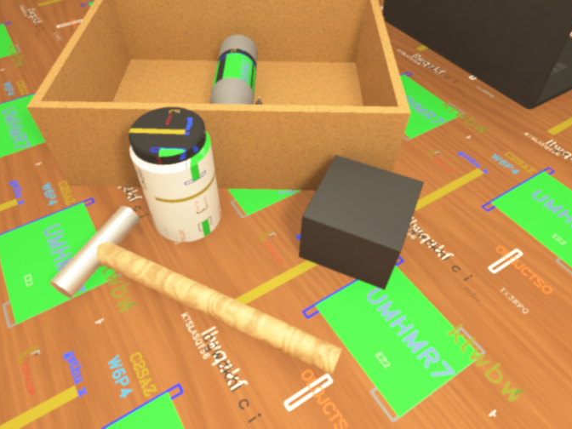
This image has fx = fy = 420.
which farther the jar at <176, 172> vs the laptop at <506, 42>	The laptop
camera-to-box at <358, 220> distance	41 centimeters
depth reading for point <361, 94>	66 centimeters
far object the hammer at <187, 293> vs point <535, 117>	Point <535, 117>
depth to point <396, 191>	44 centimeters
